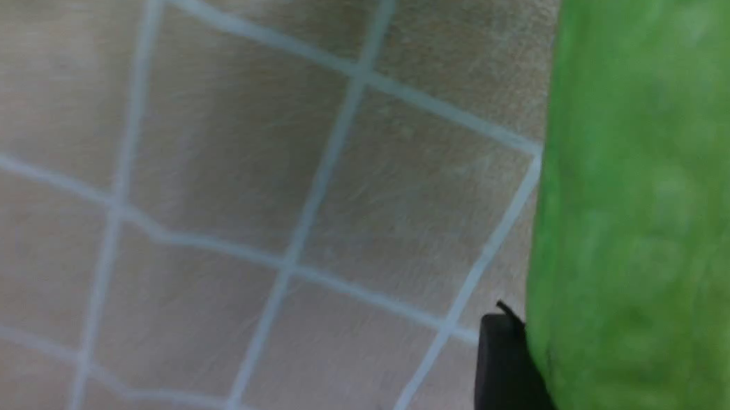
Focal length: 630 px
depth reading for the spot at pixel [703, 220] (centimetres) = 6.9
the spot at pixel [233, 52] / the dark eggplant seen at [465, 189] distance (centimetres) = no dark eggplant visible
